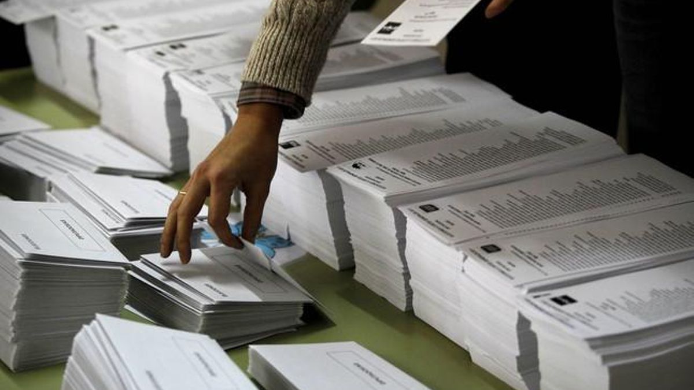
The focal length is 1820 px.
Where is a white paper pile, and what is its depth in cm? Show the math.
Location: (445, 179)
Opposite edges: (349, 229), (578, 123)
Span in pixels = √((578 - 349)² + (229 - 123)²) = 252 px
True span ≈ 23.0 cm
Depth = focal length · true span / span in pixels = 1820 · 23.0 / 252 = 166.1 cm
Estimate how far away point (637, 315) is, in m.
1.401
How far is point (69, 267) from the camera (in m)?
1.518
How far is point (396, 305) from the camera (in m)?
1.632
